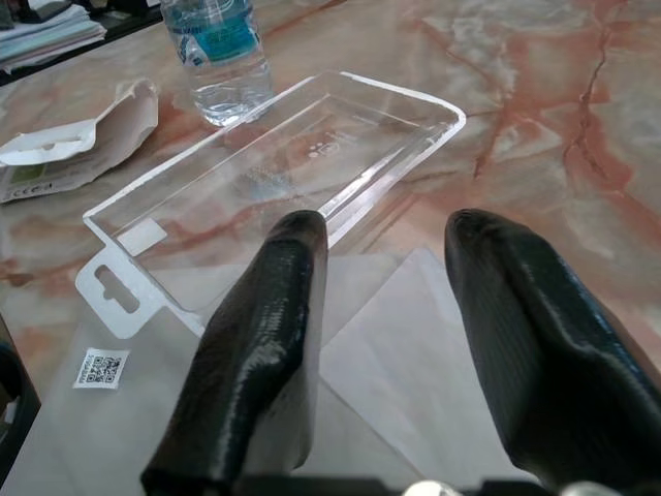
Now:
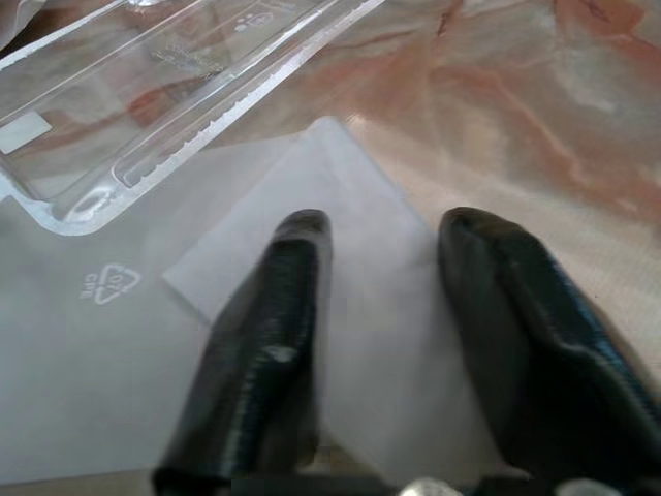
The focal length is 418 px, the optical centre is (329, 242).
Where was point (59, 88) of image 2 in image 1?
[169, 198]
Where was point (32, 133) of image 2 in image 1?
[152, 239]
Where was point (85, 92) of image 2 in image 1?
[191, 204]
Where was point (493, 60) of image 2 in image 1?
[519, 204]
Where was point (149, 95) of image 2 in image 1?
[245, 212]
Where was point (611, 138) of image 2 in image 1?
[611, 280]
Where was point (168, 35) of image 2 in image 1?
[254, 157]
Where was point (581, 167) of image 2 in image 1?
hidden
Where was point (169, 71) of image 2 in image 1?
[259, 191]
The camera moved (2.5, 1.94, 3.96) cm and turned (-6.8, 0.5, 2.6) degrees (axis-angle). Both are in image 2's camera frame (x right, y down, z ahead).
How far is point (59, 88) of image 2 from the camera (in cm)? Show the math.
Same point in image 1: (169, 198)
Lens distortion: small
Without the rotation = (169, 198) rotated by (6.8, -0.5, -2.6) degrees = (159, 154)
Shift in x = 159 - 59 = 100 px
Pixels from centre = 159 - 329 = -170 px
Depth = (focal length × move right - pixels from centre × move ahead) / shift = (418 × 2.5 - (-170) × 3.96) / 100 = (1045 - (-673.2)) / 100 = 1718.2 / 100 = 17.2 cm
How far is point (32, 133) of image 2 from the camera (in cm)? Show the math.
Same point in image 1: (152, 239)
Lens distortion: small
Without the rotation = (152, 239) rotated by (6.8, -0.5, -2.6) degrees = (145, 197)
Shift in x = 145 - 32 = 113 px
Pixels from centre = 145 - 329 = -184 px
Depth = (focal length × move right - pixels from centre × move ahead) / shift = (418 × 2.5 - (-184) × 3.96) / 113 = (1045 - (-728.64)) / 113 = 1773.64 / 113 = 15.7 cm
